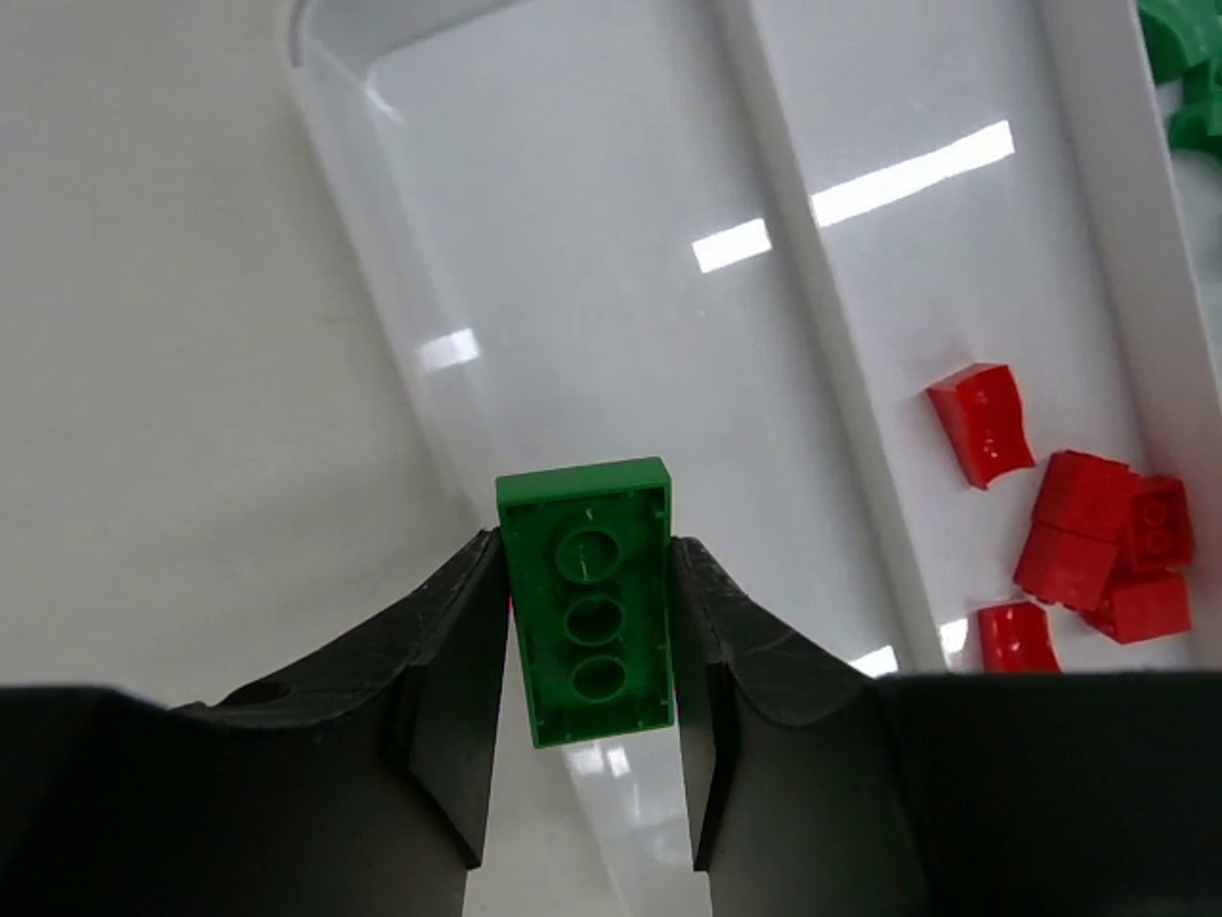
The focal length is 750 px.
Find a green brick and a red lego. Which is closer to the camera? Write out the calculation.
Green brick: pixel (583, 530), depth ≈ 13.2 cm
Red lego: pixel (978, 402), depth ≈ 19.9 cm
Compare the depths: 13.2 < 19.9
Closer to the camera: green brick
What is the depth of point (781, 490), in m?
0.217
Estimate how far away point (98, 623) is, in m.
0.233
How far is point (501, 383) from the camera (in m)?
0.215
